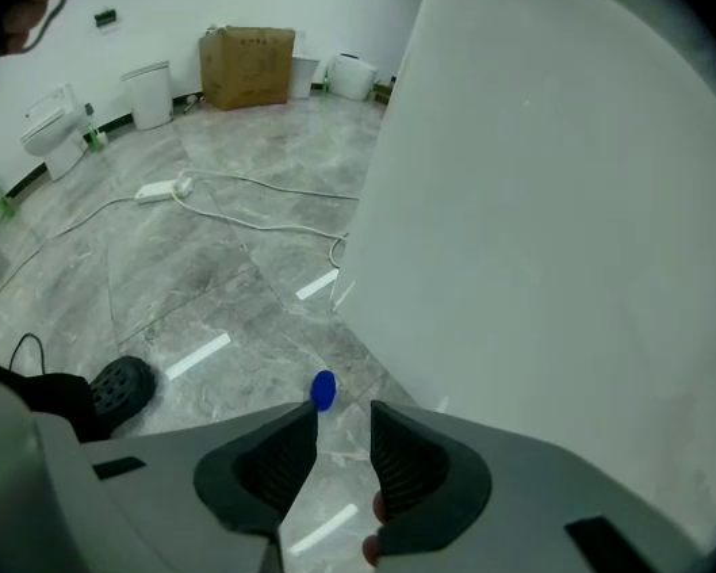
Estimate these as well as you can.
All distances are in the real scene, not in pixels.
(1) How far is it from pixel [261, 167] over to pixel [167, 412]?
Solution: 899 mm
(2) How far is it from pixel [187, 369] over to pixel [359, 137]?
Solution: 1475 mm
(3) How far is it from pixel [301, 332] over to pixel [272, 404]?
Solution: 165 mm
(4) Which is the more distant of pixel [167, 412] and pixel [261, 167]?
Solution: pixel [261, 167]
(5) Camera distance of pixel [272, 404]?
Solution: 347 mm
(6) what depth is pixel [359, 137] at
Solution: 1188 mm
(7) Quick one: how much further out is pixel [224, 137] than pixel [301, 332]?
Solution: 424 mm
